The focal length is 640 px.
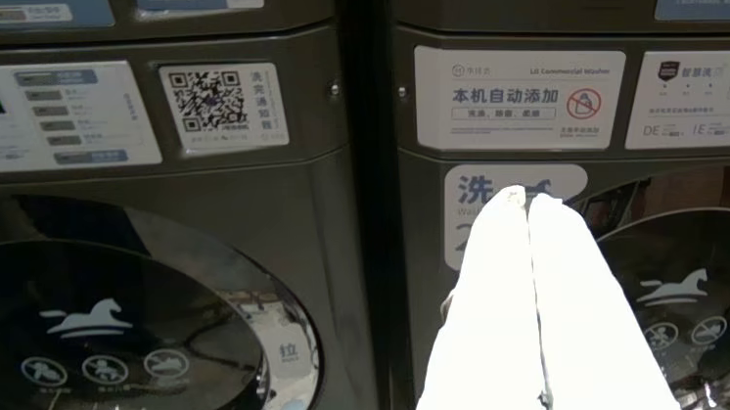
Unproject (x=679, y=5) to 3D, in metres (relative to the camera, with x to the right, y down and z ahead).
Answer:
(0.275, -0.176, 0.538)

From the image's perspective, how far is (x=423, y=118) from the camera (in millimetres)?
644

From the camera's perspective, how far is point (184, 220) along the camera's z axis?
722 mm

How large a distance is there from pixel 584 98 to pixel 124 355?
0.662 m

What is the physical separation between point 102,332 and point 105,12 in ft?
1.435

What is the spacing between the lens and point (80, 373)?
90.3 cm

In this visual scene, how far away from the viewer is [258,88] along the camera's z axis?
62.7 centimetres

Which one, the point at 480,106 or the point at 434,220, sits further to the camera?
the point at 434,220

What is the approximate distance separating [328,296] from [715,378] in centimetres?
61.5

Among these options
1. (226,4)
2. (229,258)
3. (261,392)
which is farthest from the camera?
(261,392)

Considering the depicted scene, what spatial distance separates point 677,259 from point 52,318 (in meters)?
0.779

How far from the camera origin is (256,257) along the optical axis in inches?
30.08

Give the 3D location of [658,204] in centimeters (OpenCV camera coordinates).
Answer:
(33.4, -0.3, 69.0)

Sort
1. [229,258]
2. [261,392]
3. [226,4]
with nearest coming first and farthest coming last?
1. [226,4]
2. [229,258]
3. [261,392]

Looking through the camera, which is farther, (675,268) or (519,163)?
(675,268)

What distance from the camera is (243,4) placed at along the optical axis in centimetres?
57.6

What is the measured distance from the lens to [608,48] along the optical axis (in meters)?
0.568

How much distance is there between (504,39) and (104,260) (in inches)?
19.94

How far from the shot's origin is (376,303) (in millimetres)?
888

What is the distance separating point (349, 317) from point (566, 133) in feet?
1.264

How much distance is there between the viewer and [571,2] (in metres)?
0.546

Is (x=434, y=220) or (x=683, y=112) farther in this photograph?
(x=434, y=220)

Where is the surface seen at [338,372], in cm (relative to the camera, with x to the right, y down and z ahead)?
(-3.6, 23.8, 90.9)
